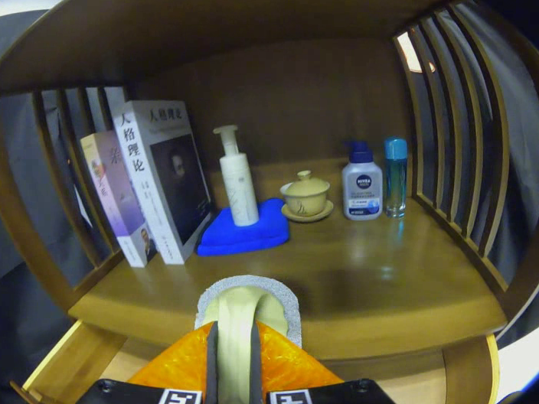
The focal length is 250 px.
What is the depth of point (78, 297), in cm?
31.0
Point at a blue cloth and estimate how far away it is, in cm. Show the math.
Pixel: (229, 239)
Edge pixels: (201, 238), (286, 219)
Span in pixels = √((286 - 201)² + (238 - 219)²) = 87 px
Physical span ≈ 13.1 cm
Depth = focal length · physical span / span in pixels = 250 · 13.1 / 87 = 37.6 cm
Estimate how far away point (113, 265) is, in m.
0.386
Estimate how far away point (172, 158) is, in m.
0.358
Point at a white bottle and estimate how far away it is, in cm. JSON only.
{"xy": [361, 173], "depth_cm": 33.0}
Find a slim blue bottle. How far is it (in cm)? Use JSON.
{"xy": [396, 146], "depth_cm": 29.7}
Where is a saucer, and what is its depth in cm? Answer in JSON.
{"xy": [321, 215], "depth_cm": 38.7}
